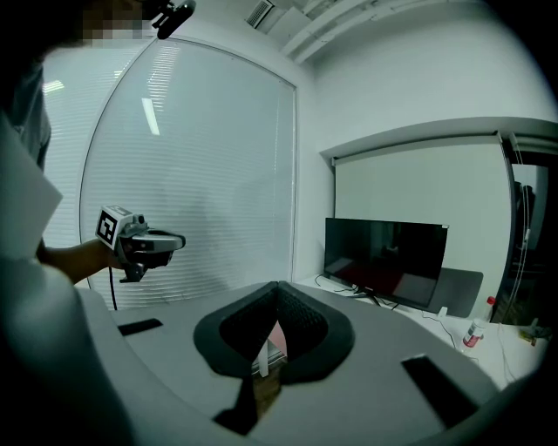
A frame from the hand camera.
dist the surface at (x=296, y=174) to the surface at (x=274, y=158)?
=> About 19.4 centimetres, straight-line.
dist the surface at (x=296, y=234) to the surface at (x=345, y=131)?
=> About 85.5 centimetres, straight-line.
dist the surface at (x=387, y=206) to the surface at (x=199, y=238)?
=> About 112.5 centimetres, straight-line.
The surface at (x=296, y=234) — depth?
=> I'd estimate 90.5 centimetres.
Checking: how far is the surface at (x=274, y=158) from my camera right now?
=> The depth is 79.0 centimetres.
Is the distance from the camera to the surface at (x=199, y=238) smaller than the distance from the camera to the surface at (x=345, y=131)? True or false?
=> true
